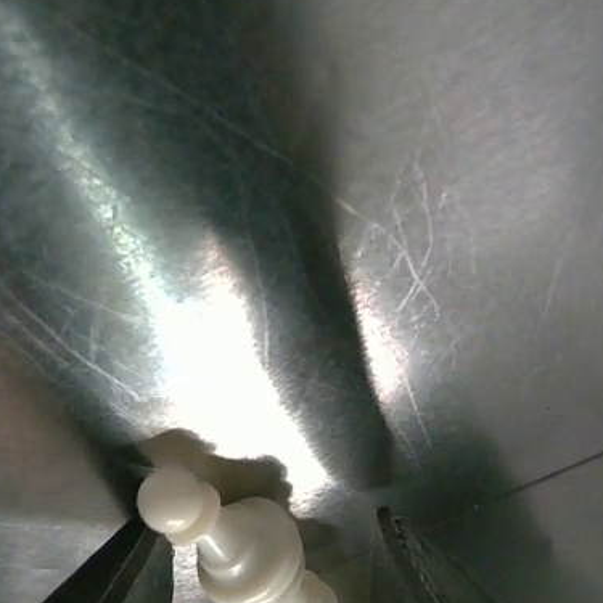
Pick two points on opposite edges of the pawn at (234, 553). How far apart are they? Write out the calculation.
Real span ≈ 1.6 cm
Edge pixels: (201, 583), (285, 511)
Span in pixels = sqrt((285 - 201)^2 + (583 - 511)^2) = 111 px
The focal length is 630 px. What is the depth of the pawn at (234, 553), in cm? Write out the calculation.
Distance from the camera = focal length * real span / span in pixels = 630 * 1.6 / 111 = 9.1 cm
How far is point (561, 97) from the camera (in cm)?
5.7
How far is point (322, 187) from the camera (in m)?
0.059
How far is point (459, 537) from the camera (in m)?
0.114
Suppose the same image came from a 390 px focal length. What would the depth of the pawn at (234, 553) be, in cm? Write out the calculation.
Distance from the camera = focal length * real span / span in pixels = 390 * 1.6 / 111 = 5.6 cm
